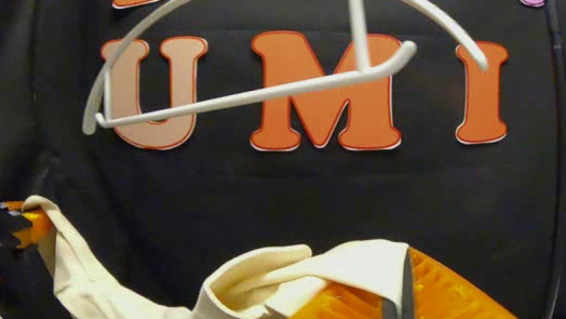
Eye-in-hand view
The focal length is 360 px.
Depth to pixel (251, 156), please.
=> Pixel (251, 156) sits 91.2 centimetres from the camera.
How far is pixel (282, 238) from me, looking through this camera?
=> The distance from the camera to pixel (282, 238) comes out to 94.5 centimetres.
What's the distance from my viewpoint to pixel (448, 307)?
=> Relative to the camera, pixel (448, 307) sits at a depth of 9.5 centimetres.
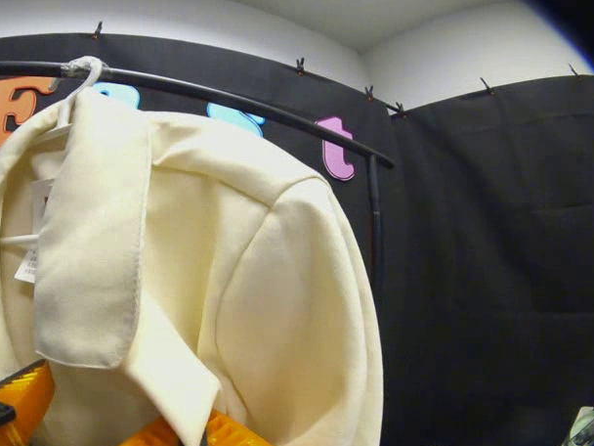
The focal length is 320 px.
Depth to the black rail seen at (225, 96), please.
=> The black rail seen at (225, 96) sits 31.4 centimetres from the camera.
How far is pixel (92, 50) from me, looking through this camera?
=> The distance from the camera to pixel (92, 50) comes out to 76.5 centimetres.
What's the distance from my viewpoint to pixel (275, 37)?
=> Relative to the camera, pixel (275, 37) sits at a depth of 204.2 centimetres.
